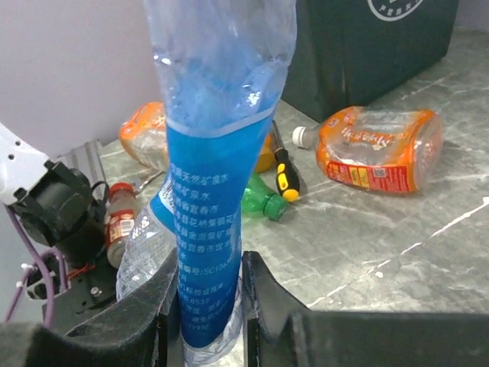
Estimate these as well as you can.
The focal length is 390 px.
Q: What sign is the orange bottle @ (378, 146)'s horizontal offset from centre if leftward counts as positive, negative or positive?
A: negative
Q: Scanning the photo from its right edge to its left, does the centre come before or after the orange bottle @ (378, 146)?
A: after
